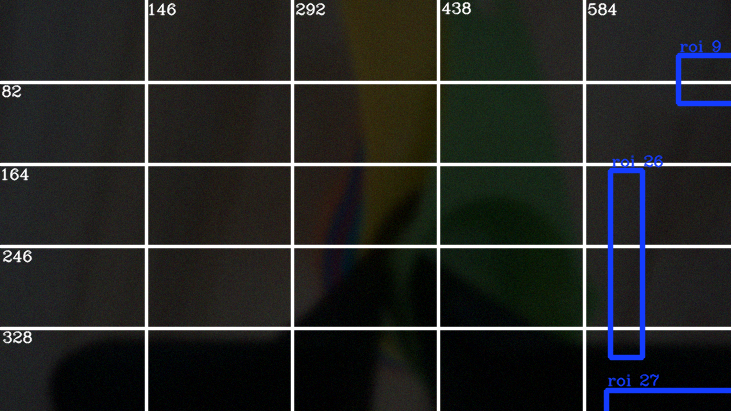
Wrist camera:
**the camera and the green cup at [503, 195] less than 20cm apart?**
yes

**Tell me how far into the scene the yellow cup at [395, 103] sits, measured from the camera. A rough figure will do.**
approximately 10cm

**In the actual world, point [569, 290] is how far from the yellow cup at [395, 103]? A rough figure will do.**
approximately 8cm

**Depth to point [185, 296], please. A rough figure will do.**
approximately 16cm

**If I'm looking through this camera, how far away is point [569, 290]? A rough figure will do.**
approximately 11cm

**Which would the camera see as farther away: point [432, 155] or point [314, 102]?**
point [314, 102]

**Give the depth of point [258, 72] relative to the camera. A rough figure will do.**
approximately 15cm

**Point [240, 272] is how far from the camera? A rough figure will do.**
approximately 16cm

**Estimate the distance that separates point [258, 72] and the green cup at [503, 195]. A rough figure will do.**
approximately 11cm

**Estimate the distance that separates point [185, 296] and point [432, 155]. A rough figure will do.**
approximately 12cm

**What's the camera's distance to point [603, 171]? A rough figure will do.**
approximately 21cm

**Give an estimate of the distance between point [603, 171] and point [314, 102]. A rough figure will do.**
approximately 17cm

